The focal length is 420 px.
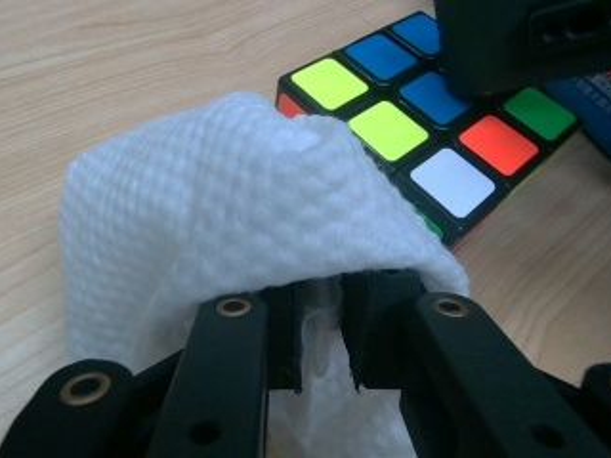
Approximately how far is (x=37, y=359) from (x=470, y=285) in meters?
0.136

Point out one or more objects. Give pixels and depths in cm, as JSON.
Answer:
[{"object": "cube", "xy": [436, 144], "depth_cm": 10.0}, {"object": "white wipe", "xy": [228, 191], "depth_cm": 7.2}]

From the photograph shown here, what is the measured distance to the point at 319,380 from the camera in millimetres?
86

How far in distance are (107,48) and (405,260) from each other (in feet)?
0.561

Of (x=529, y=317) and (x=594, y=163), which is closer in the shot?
(x=529, y=317)

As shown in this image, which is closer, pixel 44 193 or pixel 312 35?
pixel 44 193

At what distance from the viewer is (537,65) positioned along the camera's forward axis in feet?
0.300

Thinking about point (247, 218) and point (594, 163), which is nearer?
point (247, 218)

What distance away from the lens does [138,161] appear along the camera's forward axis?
8.3cm

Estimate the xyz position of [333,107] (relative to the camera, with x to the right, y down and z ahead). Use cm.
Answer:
(0.6, -2.9, 10.0)

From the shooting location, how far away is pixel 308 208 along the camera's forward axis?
6.8 cm

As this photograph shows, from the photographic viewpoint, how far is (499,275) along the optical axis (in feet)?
0.485

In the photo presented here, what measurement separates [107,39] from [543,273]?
0.203 meters

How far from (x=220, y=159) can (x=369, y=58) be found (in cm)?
5.9

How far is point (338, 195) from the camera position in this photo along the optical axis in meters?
0.069

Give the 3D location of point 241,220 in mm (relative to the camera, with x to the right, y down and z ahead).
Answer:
(-11, -1, 71)

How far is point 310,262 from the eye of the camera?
69 mm

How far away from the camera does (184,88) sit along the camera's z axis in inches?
6.76
